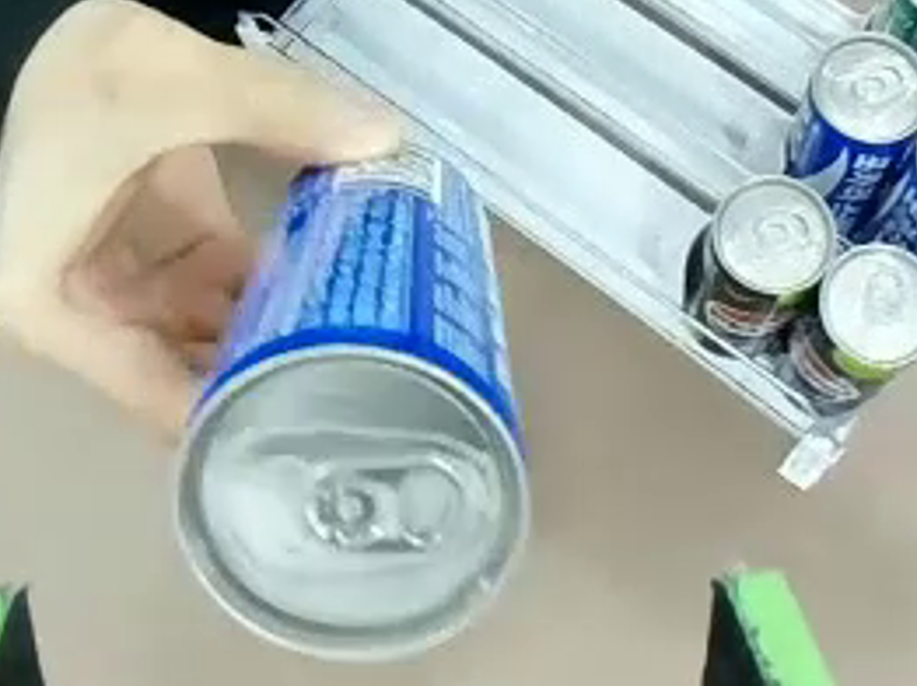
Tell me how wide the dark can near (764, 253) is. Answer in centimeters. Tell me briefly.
For the dark can near (764, 253), the width is 5.2 centimeters.

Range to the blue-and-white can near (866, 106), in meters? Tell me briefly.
From the viewpoint of this photo, the blue-and-white can near (866, 106) is 0.497 meters away.

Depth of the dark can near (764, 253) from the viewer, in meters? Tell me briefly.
In this image, the depth of the dark can near (764, 253) is roughly 0.500 meters.

